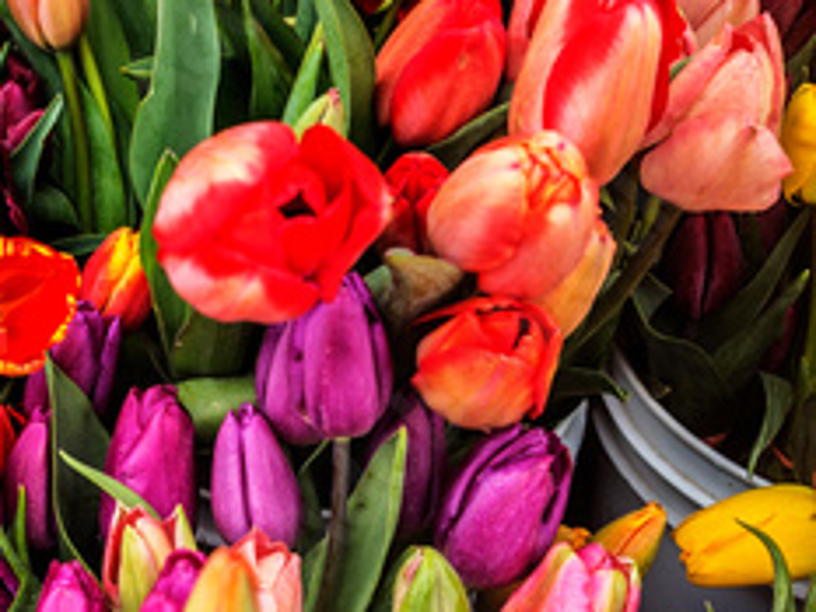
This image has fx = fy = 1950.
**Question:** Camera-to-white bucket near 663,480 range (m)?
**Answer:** 0.728

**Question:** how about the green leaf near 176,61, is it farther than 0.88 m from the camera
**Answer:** No

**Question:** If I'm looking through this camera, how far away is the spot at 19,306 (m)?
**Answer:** 0.603

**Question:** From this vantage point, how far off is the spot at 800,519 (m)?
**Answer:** 0.641

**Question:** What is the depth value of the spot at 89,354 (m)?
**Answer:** 0.614

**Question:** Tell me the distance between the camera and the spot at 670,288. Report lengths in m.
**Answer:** 0.741

